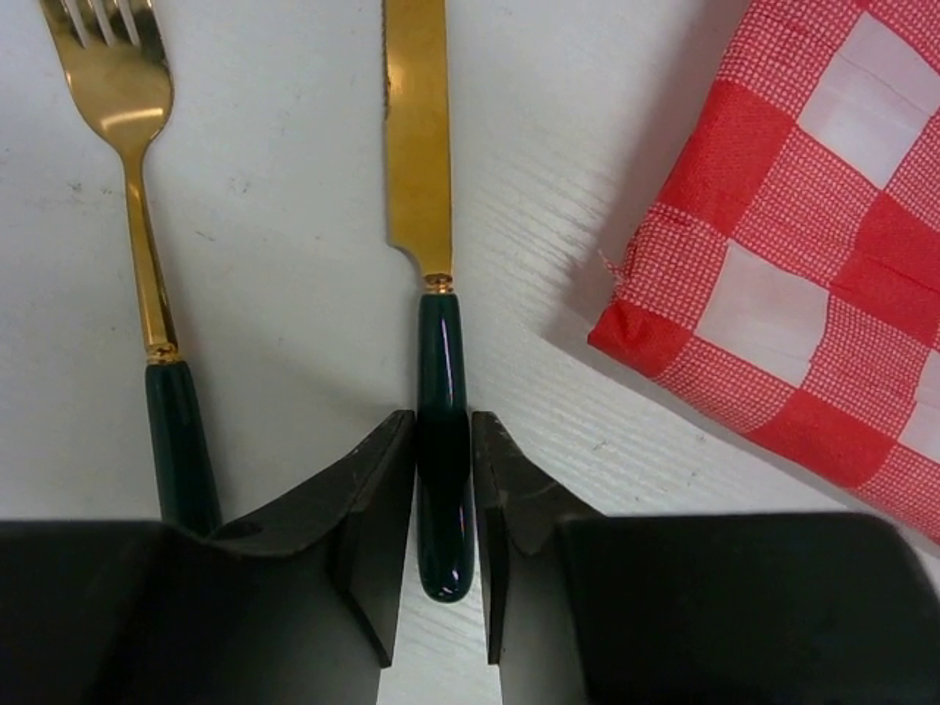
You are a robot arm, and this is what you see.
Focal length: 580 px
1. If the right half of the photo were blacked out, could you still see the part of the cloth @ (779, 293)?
No.
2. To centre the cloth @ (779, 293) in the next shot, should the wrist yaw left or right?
Right.
